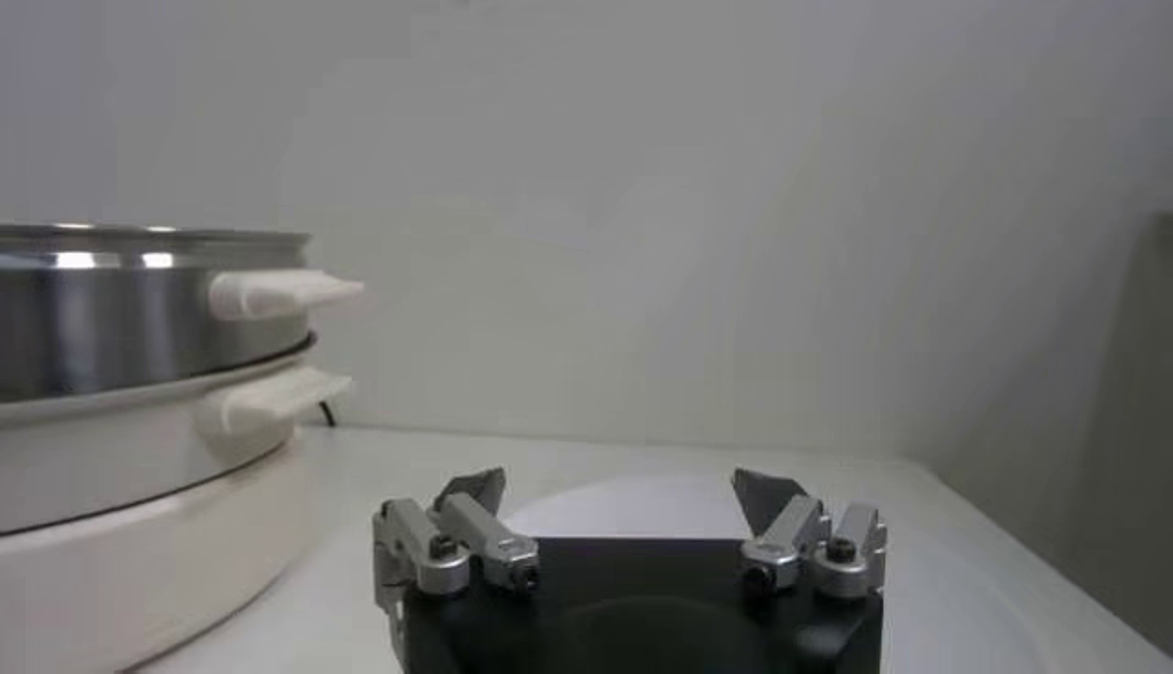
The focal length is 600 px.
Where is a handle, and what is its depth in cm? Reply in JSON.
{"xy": [250, 295], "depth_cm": 30.9}
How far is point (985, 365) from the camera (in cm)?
66.4
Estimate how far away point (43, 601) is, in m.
0.27
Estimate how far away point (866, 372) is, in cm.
66.9
